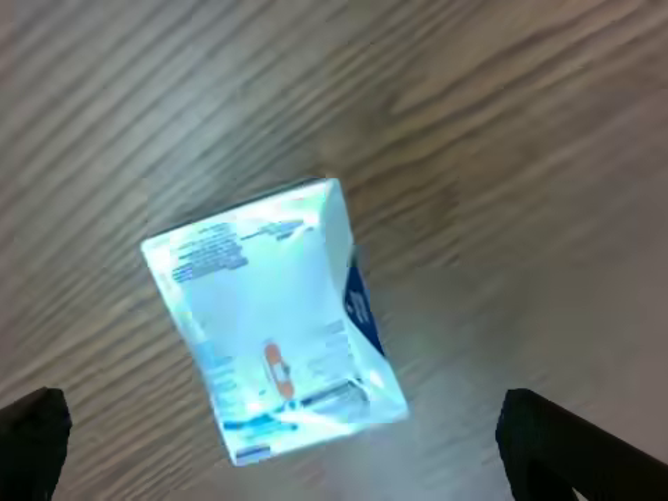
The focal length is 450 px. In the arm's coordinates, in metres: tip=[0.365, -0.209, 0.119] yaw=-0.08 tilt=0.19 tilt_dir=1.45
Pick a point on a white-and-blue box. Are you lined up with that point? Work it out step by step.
White-and-blue box: at (269, 313)
Spot straight below the gripper: (276, 288)
Offset right in the image ≈ -0.003 m
Offset up in the image ≈ -0.011 m
Image right, in the arm's axes = (cos(yaw), sin(yaw)) = (cos(-0.08), sin(-0.08)) = (0.997, -0.080)
Image up, in the arm's axes = (-sin(yaw), cos(yaw)) = (0.080, 0.997)
Move = offset right × image right + offset up × image up = -0.003 × (0.997, -0.080) + (-0.011) × (0.080, 0.997) = (-0.004, -0.011) m
Target = tip + move = (0.365, -0.209) + (-0.004, -0.011) = (0.361, -0.220) m
Distance to move = √((-0.004)² + (-0.011)²) = 0.012 m
Lined up (within 0.02 m)? 0.012 < 0.02, so yes
